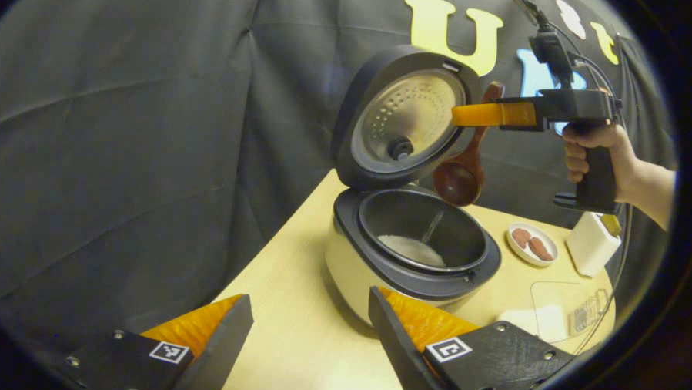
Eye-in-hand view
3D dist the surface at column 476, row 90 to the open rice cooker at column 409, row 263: 31 centimetres
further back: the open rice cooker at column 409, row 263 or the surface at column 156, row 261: the surface at column 156, row 261
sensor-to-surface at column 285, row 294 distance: 39 centimetres
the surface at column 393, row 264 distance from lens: 29 centimetres
